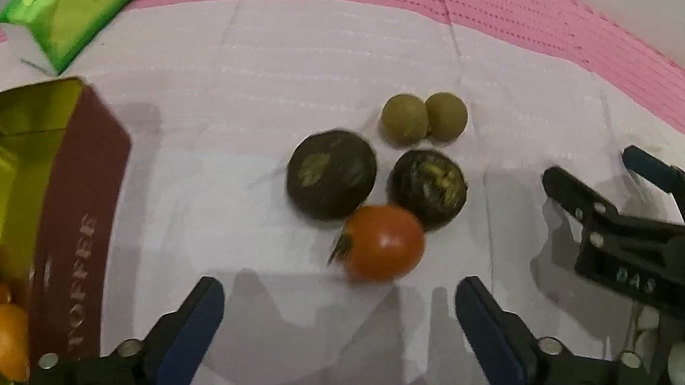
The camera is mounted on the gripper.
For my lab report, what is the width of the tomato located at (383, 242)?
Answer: 0.033 m
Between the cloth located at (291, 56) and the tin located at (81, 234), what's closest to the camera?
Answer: the tin
